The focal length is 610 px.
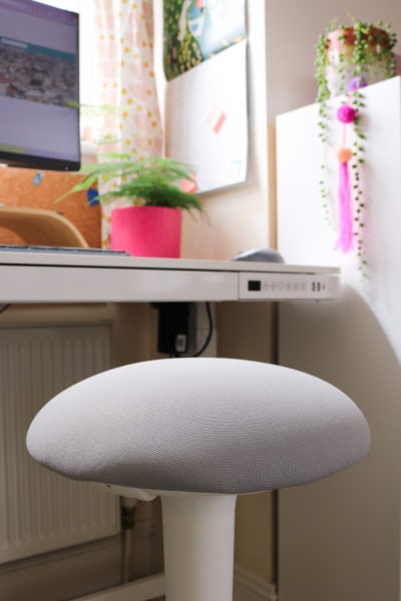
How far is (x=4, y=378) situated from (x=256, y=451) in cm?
105

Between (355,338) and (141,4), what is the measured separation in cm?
115

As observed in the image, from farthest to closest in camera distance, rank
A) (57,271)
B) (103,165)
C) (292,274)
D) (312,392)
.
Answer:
(103,165) → (292,274) → (57,271) → (312,392)

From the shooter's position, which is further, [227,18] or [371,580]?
[227,18]

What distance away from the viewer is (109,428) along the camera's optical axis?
561 millimetres

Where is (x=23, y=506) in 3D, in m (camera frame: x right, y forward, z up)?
(-0.44, 1.49, -0.51)

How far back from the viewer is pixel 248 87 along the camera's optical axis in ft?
5.06

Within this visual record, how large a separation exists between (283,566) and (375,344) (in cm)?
61

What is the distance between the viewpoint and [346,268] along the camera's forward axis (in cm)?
135

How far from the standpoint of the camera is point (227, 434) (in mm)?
540

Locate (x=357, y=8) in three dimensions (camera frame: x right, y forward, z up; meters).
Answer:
(0.44, 1.68, 0.81)

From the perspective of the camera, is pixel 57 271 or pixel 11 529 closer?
pixel 57 271

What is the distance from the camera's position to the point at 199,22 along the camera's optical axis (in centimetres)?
168

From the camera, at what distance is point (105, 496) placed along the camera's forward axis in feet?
5.30

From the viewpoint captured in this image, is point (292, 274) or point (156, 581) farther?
point (156, 581)

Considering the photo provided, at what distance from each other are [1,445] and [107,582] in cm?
54

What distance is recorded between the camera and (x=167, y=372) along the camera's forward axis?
644 millimetres

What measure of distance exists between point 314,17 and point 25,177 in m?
0.87

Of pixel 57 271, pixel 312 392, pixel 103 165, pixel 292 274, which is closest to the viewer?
pixel 312 392

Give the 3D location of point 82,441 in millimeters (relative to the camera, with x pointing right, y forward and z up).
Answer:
(-110, 568, -132)

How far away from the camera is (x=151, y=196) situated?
1445 millimetres

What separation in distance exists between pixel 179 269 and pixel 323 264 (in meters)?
0.48

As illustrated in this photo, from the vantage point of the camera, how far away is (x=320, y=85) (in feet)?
4.61
